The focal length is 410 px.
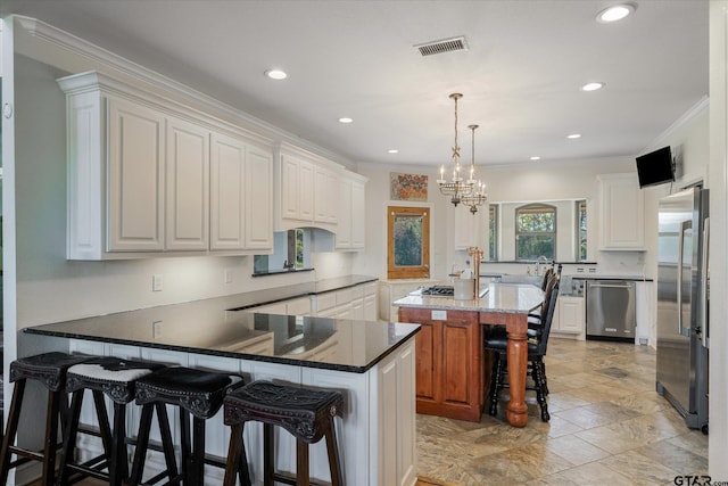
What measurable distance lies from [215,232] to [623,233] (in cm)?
561

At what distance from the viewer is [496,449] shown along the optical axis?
2.83m

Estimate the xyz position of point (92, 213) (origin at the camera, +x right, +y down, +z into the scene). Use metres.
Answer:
(-1.63, -0.18, 2.48)

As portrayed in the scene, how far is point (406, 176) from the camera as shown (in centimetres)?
695

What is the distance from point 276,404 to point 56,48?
2537 millimetres

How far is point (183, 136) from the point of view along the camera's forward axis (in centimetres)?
300

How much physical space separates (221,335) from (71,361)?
767 mm

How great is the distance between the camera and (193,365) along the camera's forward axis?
7.08ft

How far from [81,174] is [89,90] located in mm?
503

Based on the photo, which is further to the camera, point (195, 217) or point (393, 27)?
point (195, 217)

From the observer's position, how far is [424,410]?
340 centimetres

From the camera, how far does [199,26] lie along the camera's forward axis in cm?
245

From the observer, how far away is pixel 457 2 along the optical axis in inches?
86.8

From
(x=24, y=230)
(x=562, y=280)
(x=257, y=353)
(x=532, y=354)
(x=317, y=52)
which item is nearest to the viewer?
(x=257, y=353)

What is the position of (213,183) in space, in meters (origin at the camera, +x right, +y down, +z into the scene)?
(-1.20, -0.47, 3.29)

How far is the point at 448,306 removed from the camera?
3271 mm

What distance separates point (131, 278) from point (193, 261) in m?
0.62

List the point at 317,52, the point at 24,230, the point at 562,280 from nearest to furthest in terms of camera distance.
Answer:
the point at 24,230
the point at 317,52
the point at 562,280

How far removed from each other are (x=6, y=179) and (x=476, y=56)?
9.78ft

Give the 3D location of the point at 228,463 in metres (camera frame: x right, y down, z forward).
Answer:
(-0.56, 0.90, 1.69)

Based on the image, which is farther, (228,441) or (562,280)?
(562,280)

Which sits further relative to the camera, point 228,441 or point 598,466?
point 598,466

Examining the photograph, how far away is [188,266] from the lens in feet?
11.4
